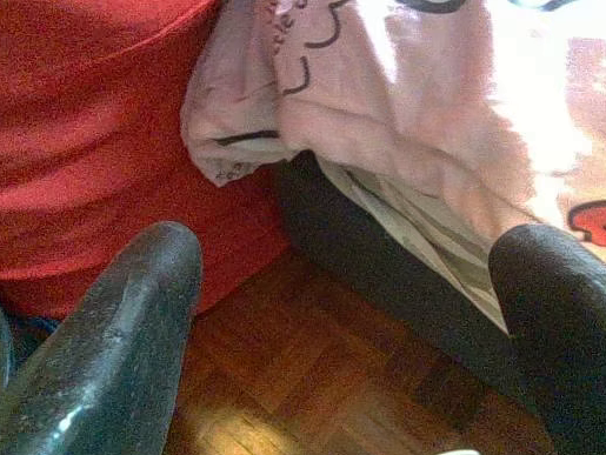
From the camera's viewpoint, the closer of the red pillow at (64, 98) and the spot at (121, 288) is the spot at (121, 288).
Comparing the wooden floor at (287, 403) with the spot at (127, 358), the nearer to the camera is the spot at (127, 358).
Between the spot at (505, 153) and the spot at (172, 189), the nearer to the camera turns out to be the spot at (505, 153).
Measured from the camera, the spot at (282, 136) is 0.366 meters away.
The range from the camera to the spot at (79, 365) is 0.059 meters.
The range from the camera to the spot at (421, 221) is 0.393 meters.
